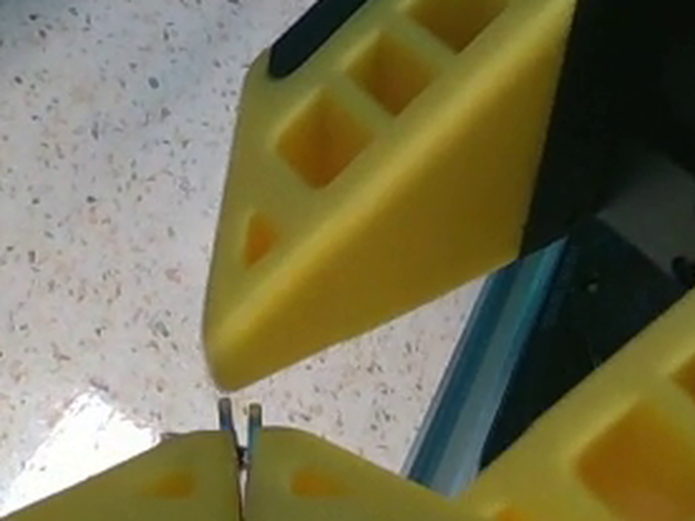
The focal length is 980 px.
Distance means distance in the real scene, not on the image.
distance from the spot at pixel (356, 94) to the spot at pixel (419, 429): 251 mm.
camera-to-spot at pixel (419, 429) distance: 359 mm.
depth diff the spot at pixel (530, 348) - the spot at pixel (101, 481): 324 mm.
the key seen at (260, 439) compared to the spot at pixel (512, 1), nearer: The key seen at (260, 439).
which farther the spot at pixel (356, 94) or the spot at pixel (638, 129): The spot at pixel (638, 129).
the spot at pixel (572, 31) camera depth: 124 mm.
straight-line distance the spot at pixel (638, 129) to the key seen at (260, 439): 91 mm.
